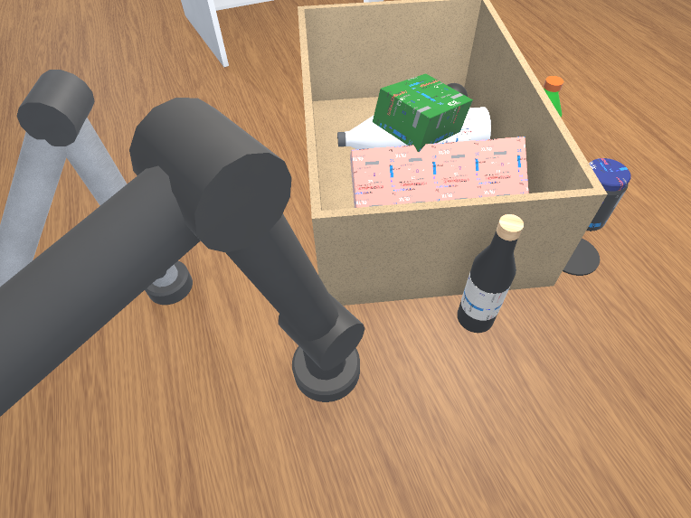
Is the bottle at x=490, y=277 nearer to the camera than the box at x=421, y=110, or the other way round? bottle
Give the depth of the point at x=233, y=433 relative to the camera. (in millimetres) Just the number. 665
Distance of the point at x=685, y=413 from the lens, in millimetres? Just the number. 665
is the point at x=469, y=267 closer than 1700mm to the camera Yes.
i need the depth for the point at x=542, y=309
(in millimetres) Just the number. 776
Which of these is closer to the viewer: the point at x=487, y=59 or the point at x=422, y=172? point at x=422, y=172
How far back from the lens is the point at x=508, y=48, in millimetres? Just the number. 875
